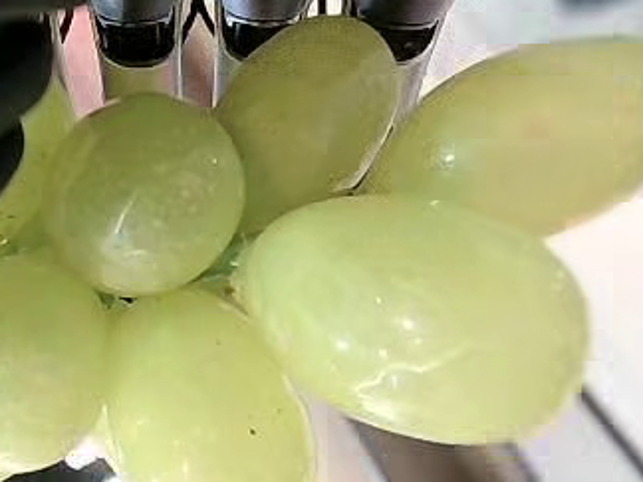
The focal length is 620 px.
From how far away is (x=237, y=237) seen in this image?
0.10 m

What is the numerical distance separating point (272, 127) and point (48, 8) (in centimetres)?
4.9

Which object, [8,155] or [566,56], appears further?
[566,56]

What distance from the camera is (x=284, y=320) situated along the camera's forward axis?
0.291 feet

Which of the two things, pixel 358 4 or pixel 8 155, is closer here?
pixel 8 155

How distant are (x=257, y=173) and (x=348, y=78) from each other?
20 millimetres

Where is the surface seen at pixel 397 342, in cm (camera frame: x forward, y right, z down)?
(8.1, 1.0, 1.3)

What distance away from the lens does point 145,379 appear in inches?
3.39

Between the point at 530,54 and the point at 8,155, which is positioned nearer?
the point at 8,155

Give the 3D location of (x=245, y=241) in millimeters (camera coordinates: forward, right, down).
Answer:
(101, -12, 0)

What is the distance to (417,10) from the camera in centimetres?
10.2

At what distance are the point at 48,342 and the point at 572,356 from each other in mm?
69

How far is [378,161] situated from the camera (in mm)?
104

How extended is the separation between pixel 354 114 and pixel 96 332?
0.05 m

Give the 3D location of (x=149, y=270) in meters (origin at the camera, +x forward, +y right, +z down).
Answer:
(0.088, -0.025, 0.004)

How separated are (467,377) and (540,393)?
10mm

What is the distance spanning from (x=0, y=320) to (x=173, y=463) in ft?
0.10

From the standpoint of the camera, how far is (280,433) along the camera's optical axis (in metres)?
0.09

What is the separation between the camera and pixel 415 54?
11.4 centimetres

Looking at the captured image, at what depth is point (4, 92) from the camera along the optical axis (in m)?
0.05

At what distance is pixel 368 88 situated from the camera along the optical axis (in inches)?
4.11
